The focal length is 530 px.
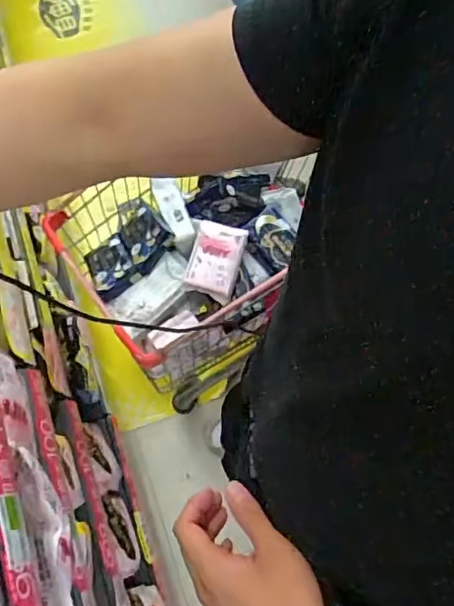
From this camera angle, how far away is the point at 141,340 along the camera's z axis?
38.97 inches

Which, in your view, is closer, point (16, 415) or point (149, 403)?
point (16, 415)

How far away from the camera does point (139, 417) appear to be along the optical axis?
1.444 m

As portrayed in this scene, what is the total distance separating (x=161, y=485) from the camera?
1361 millimetres

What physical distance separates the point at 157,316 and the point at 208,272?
5.26 inches

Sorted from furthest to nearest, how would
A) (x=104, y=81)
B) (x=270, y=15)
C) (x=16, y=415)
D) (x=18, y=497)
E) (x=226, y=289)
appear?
1. (x=226, y=289)
2. (x=16, y=415)
3. (x=18, y=497)
4. (x=104, y=81)
5. (x=270, y=15)

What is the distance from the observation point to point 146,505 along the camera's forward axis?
1.265m

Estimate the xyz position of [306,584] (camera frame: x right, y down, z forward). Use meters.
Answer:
(0.054, 0.197, 0.380)

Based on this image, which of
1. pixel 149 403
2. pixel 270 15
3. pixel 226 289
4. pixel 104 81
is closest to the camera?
pixel 270 15

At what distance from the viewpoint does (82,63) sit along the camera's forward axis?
33.0 cm

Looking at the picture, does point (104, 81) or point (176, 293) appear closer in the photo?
point (104, 81)

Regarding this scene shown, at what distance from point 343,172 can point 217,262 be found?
579 millimetres

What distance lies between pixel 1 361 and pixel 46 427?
15.8cm

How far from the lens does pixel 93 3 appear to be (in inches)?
83.40

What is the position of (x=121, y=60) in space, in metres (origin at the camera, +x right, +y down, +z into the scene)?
(-0.066, -0.150, 0.327)

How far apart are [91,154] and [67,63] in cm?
5.9

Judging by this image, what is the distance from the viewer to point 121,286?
981 millimetres

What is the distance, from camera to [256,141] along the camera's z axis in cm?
35.8

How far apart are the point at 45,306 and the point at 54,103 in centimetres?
87.5

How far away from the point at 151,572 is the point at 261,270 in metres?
0.717

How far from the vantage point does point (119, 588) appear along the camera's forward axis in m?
0.981

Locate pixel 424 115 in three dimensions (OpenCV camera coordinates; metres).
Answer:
(0.115, -0.110, 0.322)

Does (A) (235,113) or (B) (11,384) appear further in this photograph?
(B) (11,384)
